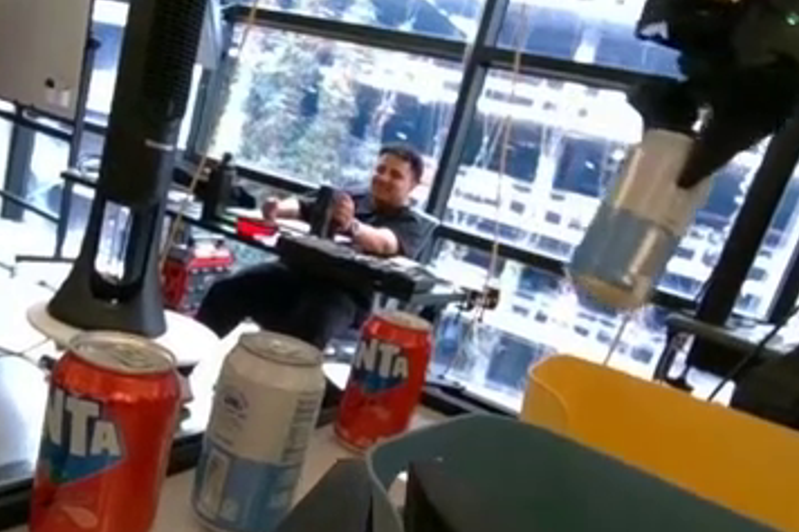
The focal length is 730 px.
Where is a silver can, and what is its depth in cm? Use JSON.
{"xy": [272, 380], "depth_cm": 42.9}
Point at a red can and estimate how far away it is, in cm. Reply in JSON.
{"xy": [113, 402], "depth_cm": 35.1}
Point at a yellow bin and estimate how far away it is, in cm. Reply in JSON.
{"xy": [757, 465], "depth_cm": 61.6}
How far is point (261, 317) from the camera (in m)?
2.772
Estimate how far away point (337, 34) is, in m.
3.638
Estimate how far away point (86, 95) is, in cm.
389.3
